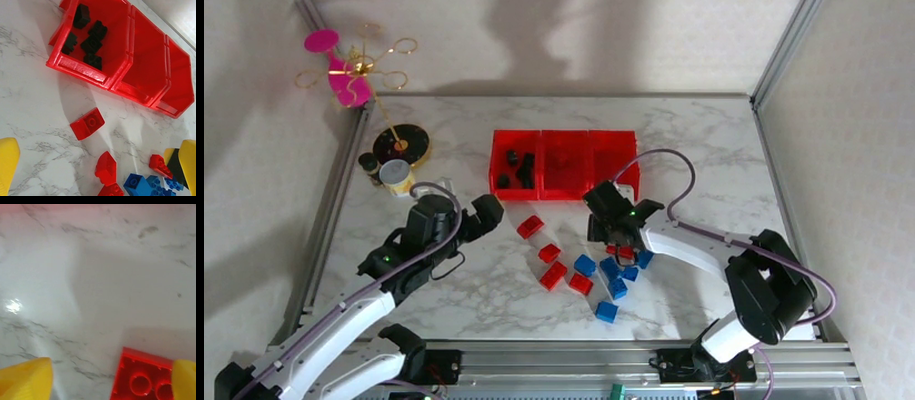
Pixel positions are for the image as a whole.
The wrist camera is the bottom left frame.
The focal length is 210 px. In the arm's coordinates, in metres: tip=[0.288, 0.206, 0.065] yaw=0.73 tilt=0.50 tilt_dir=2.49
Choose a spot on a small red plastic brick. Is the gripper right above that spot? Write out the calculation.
Small red plastic brick: pixel (146, 382)
Spot straight below the gripper: (120, 345)
Gap right in the picture ≈ 0.017 m
Gap up in the picture ≈ -0.019 m
Picture right, in the arm's axes = (cos(yaw), sin(yaw)) = (cos(0.73), sin(0.73)) = (0.745, 0.667)
Picture up, in the arm's axes = (-sin(yaw), cos(yaw)) = (-0.667, 0.745)
Move = gap right × picture right + gap up × picture up = 0.017 × (0.745, 0.667) + (-0.019) × (-0.667, 0.745) = (0.025, -0.003) m
New position = tip + move = (0.288, 0.206) + (0.025, -0.003) = (0.313, 0.203) m
Length of the move = √(0.025² + (-0.003)²) = 0.025 m
Lined up (within 0.02 m)? 0.025 ≥ 0.02, so no
